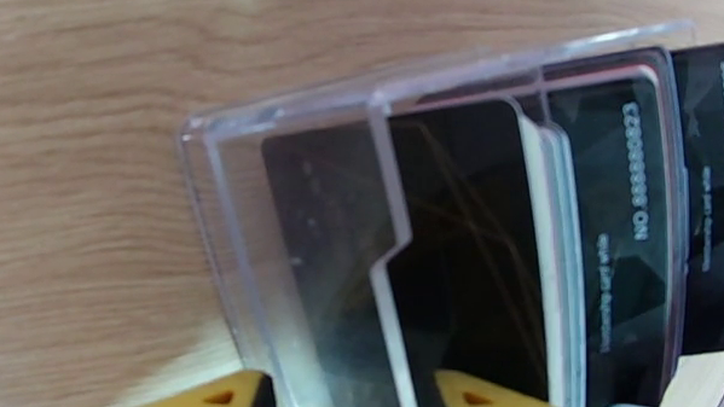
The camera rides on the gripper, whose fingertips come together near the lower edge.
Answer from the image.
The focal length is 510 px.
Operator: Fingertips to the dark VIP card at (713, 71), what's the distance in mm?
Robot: 110 mm.
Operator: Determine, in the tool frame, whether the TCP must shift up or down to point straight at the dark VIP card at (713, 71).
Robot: Up.
